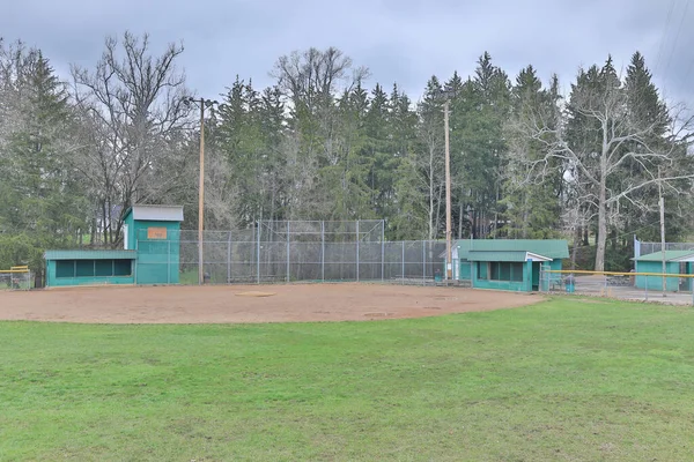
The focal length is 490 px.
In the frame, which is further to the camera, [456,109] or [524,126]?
[456,109]

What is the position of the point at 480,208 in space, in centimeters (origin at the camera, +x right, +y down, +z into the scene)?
(1451, -245, 5338)

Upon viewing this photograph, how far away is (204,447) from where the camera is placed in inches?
188

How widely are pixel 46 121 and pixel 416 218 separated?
102 feet

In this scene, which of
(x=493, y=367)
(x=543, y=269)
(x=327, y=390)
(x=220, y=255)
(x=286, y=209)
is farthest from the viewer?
(x=286, y=209)

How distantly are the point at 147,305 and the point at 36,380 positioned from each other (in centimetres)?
1249

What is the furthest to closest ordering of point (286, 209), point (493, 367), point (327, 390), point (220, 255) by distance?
1. point (286, 209)
2. point (220, 255)
3. point (493, 367)
4. point (327, 390)

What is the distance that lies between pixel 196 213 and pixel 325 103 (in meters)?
16.3

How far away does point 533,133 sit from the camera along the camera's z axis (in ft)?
141

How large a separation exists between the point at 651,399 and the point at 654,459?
2290 millimetres

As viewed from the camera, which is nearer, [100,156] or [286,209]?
[100,156]

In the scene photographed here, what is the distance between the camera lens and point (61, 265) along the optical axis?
29.4m

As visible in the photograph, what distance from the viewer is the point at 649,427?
212 inches

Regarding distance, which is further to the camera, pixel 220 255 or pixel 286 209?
pixel 286 209

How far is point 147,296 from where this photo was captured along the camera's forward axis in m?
23.4

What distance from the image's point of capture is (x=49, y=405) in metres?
6.09

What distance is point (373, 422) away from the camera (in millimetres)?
5570

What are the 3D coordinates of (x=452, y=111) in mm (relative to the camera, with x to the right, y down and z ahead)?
(11461, -12964, 53219)

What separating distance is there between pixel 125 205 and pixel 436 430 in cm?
3787

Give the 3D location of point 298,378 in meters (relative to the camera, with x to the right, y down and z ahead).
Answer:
(-0.74, 2.28, 7.59)

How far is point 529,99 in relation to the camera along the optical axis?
47.6 meters

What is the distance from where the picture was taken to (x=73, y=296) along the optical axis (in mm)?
23422

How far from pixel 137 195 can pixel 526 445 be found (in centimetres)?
3938
